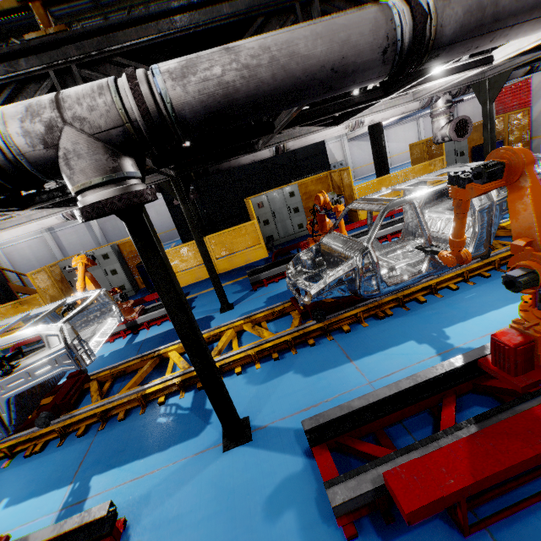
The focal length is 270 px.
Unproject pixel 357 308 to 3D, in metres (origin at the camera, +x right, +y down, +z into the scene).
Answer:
(1.55, 0.66, 4.78)

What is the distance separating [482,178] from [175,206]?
49.7ft

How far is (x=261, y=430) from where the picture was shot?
3320 millimetres

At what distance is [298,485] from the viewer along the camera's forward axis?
2621 millimetres

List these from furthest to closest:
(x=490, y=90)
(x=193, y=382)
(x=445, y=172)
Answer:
1. (x=490, y=90)
2. (x=445, y=172)
3. (x=193, y=382)

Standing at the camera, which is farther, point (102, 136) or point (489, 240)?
point (489, 240)

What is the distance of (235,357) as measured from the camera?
14.8 ft

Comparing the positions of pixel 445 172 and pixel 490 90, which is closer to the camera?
pixel 445 172

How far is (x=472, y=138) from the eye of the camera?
1297cm

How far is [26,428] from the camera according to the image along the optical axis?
4.36m

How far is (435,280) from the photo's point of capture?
192 inches

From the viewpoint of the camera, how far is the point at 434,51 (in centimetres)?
209

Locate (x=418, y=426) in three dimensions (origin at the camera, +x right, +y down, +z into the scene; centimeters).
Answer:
(153, 161, 280)

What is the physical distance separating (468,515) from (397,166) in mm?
29146

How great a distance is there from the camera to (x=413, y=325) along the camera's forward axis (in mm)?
4273

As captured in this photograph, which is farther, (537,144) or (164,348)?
(537,144)

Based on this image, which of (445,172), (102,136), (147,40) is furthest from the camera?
(445,172)

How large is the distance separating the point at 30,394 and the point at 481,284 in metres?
7.68

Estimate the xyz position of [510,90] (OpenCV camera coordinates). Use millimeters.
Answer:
(19532, -14657, 21969)

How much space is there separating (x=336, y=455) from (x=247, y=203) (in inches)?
388

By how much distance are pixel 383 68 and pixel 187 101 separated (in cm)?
150

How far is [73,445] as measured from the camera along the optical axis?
4.07 metres

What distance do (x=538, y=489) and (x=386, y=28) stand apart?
3619mm
